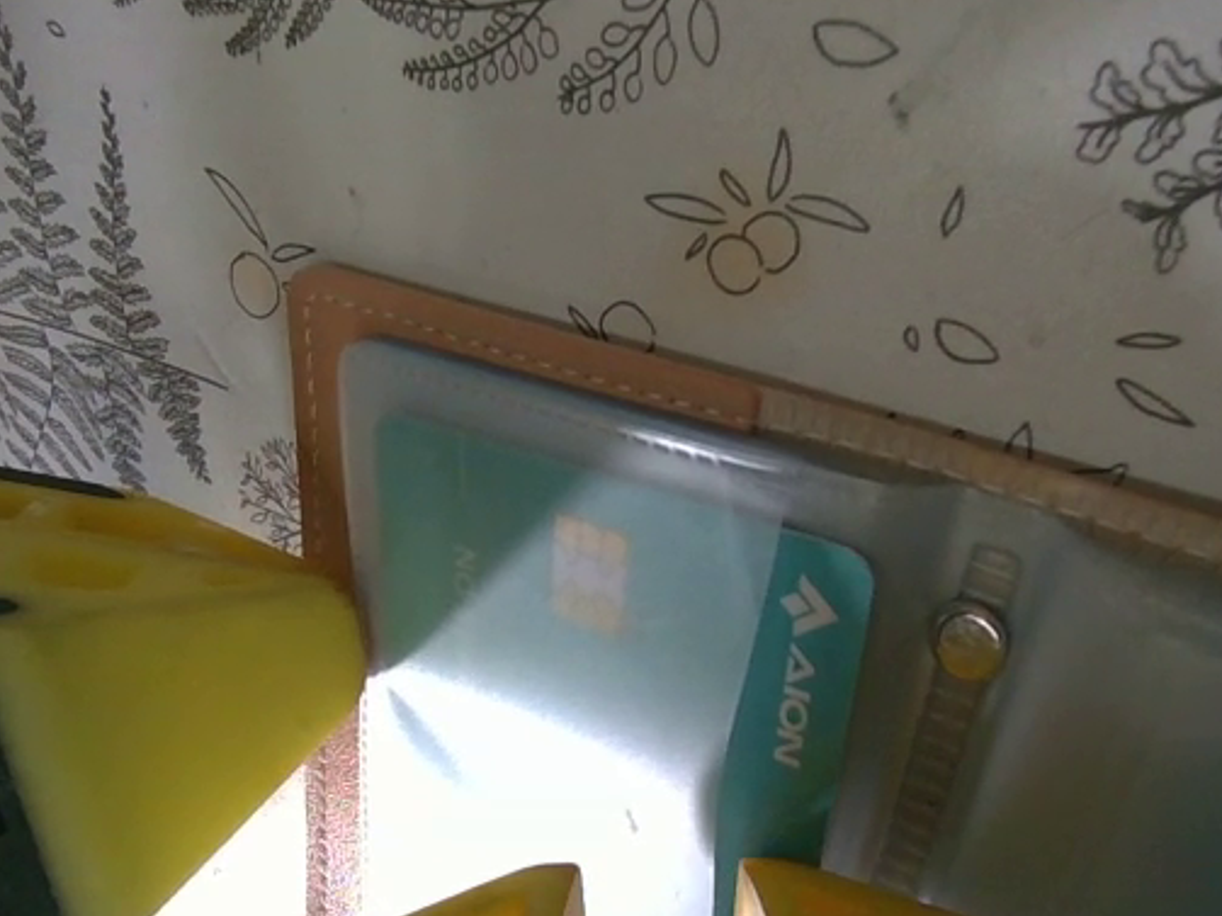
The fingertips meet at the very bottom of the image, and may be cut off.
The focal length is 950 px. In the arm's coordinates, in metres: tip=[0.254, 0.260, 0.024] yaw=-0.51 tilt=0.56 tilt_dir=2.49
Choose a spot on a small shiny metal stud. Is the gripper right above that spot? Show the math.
Small shiny metal stud: at (968, 630)
Going straight down, the gripper lands at: (711, 851)
Gap right in the picture ~ 0.024 m
Gap up in the picture ~ 0.032 m
Picture right, in the arm's axes = (cos(yaw), sin(yaw)) = (cos(-0.51), sin(-0.51)) = (0.873, -0.488)
Picture up, in the arm's axes = (-sin(yaw), cos(yaw)) = (0.488, 0.873)
Move = gap right * picture right + gap up * picture up = 0.024 * (0.873, -0.488) + 0.032 * (0.488, 0.873) = (0.037, 0.016) m
New position = tip + move = (0.254, 0.260) + (0.037, 0.016) = (0.291, 0.276) m
Length of the move = sqrt(0.037**2 + 0.016**2) = 0.040 m
Lined up (within 0.02 m)? 0.040 >= 0.02, so no
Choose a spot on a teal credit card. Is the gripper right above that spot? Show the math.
Teal credit card: at (623, 657)
Going straight down, the gripper lands at: (711, 851)
Gap right in the picture ~ -0.009 m
Gap up in the picture ~ 0.021 m
Picture right, in the arm's axes = (cos(yaw), sin(yaw)) = (cos(-0.51), sin(-0.51)) = (0.873, -0.488)
Picture up, in the arm's axes = (-sin(yaw), cos(yaw)) = (0.488, 0.873)
Move = gap right * picture right + gap up * picture up = -0.009 * (0.873, -0.488) + 0.021 * (0.488, 0.873) = (0.002, 0.023) m
New position = tip + move = (0.254, 0.260) + (0.002, 0.023) = (0.256, 0.283) m
Length of the move = sqrt(0.002**2 + 0.023**2) = 0.023 m
Lined up (within 0.02 m)? 0.023 >= 0.02, so no
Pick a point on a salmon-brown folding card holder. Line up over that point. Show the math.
Salmon-brown folding card holder: at (703, 618)
Going straight down, the gripper lands at: (711, 851)
Gap right in the picture ~ 0.000 m
Gap up in the picture ~ 0.027 m
Picture right, in the arm's axes = (cos(yaw), sin(yaw)) = (cos(-0.51), sin(-0.51)) = (0.873, -0.488)
Picture up, in the arm's axes = (-sin(yaw), cos(yaw)) = (0.488, 0.873)
Move = gap right * picture right + gap up * picture up = 0.000 * (0.873, -0.488) + 0.027 * (0.488, 0.873) = (0.013, 0.024) m
New position = tip + move = (0.254, 0.260) + (0.013, 0.024) = (0.267, 0.284) m
Length of the move = sqrt(0.013**2 + 0.024**2) = 0.027 m
Lined up before the move (within 0.02 m)? 0.027 >= 0.02, so no
